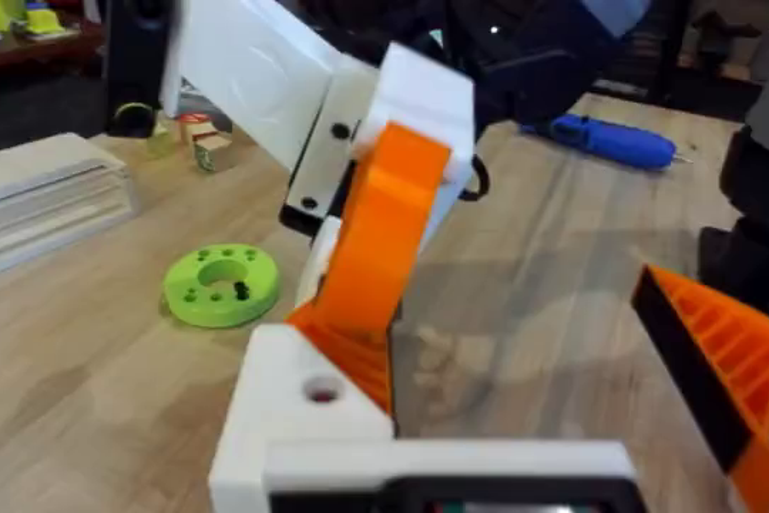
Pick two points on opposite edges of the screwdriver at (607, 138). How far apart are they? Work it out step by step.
Real span: about 4.4 cm
Endpoints: (602, 157), (611, 123)
Span in pixels = sqrt((611 - 602)^2 + (157 - 123)^2) = 35 px
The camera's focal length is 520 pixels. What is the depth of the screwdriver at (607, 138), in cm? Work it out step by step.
Distance = focal length * real span / span in pixels = 520 * 4.4 / 35 = 65.4 cm
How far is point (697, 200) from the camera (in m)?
0.608
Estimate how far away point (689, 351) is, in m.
0.139
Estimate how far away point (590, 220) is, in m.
0.557
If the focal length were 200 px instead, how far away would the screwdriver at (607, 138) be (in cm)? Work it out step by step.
Distance = focal length * real span / span in pixels = 200 * 4.4 / 35 = 25.1 cm
